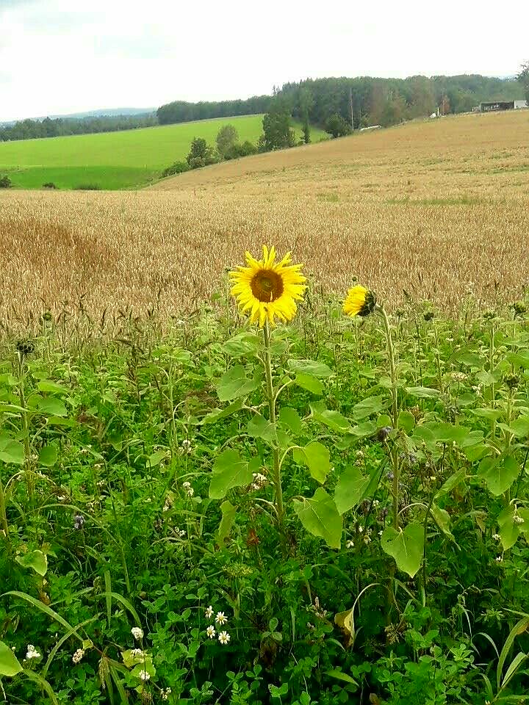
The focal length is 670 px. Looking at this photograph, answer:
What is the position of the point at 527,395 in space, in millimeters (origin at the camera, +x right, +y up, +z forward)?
(1468, -240, 3721)

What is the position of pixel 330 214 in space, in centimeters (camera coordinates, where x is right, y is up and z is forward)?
(197, 415, 2000)

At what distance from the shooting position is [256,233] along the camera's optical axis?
14.8 m

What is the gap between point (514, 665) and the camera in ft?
6.98

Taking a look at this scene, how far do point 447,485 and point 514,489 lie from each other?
0.70m

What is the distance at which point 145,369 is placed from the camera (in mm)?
3609

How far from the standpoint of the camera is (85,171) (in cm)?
7650

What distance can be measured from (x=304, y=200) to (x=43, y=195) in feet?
42.6

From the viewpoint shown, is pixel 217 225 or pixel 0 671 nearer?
pixel 0 671

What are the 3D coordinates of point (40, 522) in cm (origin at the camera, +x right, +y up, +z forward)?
(-96, -73, 287)

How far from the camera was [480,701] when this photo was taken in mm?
2145

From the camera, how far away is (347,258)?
1145 cm

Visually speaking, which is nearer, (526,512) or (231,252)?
(526,512)

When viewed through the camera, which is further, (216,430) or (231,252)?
(231,252)

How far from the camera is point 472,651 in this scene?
7.72ft

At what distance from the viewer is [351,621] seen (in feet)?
7.53

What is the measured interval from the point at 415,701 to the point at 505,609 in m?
0.50

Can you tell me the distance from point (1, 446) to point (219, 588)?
0.98 metres

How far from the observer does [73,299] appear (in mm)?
8109

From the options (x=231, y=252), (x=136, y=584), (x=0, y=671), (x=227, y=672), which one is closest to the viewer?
(x=0, y=671)

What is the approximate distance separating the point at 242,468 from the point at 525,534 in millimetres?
1046

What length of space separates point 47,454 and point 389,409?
4.84 ft

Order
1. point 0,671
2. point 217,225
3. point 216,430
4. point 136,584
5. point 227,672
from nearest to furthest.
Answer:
point 0,671 < point 227,672 < point 136,584 < point 216,430 < point 217,225
